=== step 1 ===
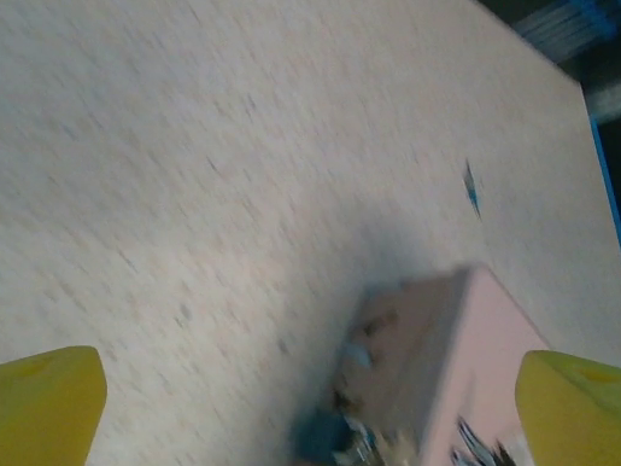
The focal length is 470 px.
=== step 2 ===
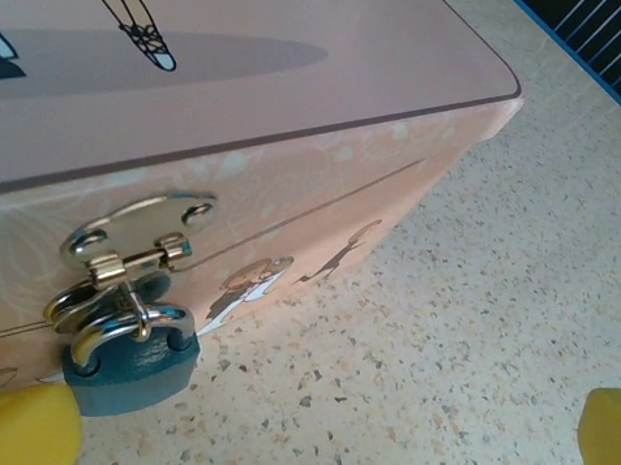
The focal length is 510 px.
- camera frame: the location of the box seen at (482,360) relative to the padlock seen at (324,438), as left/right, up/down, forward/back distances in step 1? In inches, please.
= right by 3.3, up by 1.6, forward by 0.1
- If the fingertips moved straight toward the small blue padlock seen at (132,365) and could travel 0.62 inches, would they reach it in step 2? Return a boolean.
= false
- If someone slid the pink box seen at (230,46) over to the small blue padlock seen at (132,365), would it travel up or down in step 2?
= down
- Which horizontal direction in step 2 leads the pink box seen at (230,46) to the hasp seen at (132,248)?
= left
